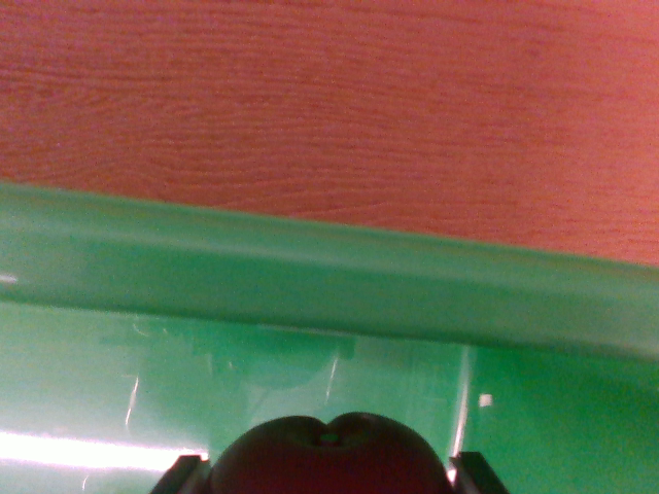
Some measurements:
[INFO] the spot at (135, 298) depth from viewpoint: 7.6 cm.
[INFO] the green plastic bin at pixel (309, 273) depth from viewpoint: 7.7 cm.
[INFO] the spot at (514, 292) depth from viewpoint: 8.2 cm.
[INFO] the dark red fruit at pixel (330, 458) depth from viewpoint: 11.9 cm.
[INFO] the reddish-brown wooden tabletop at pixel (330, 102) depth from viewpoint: 19.7 cm.
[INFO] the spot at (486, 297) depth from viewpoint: 8.2 cm.
